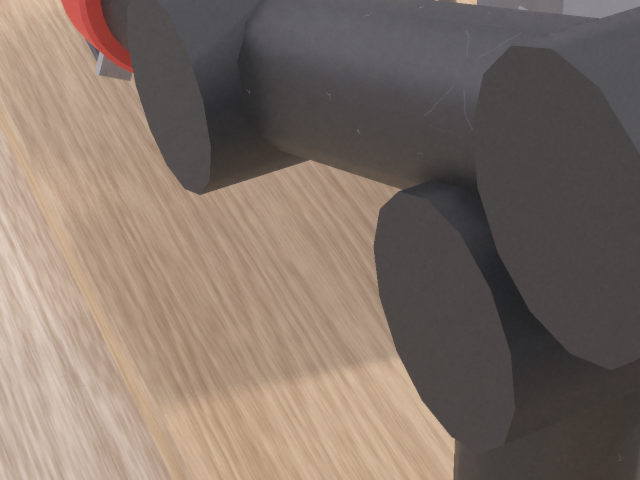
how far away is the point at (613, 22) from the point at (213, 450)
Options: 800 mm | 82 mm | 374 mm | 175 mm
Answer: 374 mm
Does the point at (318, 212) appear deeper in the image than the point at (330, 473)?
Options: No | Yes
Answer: Yes
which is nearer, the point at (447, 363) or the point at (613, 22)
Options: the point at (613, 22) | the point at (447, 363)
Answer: the point at (613, 22)
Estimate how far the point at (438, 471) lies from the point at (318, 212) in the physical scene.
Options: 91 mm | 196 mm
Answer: 196 mm
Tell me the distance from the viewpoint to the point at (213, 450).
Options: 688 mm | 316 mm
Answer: 688 mm
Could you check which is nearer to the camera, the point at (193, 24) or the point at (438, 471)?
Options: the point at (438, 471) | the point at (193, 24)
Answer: the point at (193, 24)
